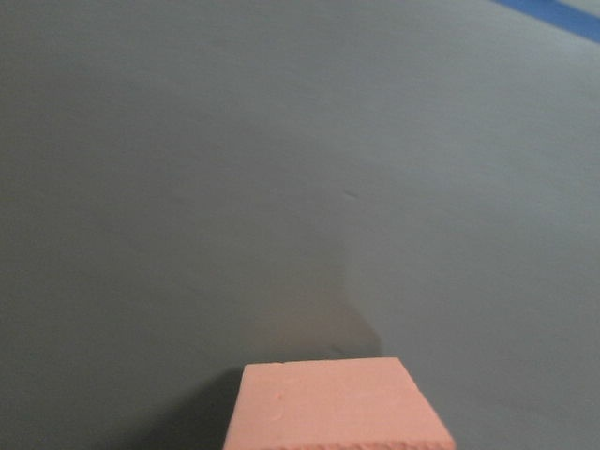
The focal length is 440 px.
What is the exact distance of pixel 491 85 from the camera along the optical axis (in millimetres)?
174

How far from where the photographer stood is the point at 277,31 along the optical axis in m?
0.168

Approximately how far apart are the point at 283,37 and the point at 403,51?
0.155ft

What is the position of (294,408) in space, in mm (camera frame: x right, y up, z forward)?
(-2, -50, 121)

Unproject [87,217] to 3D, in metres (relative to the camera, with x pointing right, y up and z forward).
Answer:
(-0.082, 0.004, 0.168)

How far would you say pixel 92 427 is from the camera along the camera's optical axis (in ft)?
0.568

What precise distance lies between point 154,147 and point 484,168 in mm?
131

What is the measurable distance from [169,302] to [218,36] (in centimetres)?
10.5

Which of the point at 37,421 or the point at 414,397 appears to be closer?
the point at 414,397

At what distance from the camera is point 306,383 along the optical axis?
136 mm

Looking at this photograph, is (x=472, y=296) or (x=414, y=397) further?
(x=472, y=296)

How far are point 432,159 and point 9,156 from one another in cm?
16.4

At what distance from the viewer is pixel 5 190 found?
16.6 cm

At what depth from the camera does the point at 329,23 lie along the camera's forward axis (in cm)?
16.9

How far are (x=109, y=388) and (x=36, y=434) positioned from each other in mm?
35

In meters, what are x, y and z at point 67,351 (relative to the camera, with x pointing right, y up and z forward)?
(-0.091, -0.048, 0.171)

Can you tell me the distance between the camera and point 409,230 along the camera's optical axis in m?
0.175

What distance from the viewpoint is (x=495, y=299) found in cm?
17.9

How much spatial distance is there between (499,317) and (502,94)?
0.297 ft

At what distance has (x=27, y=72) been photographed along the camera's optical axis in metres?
0.164
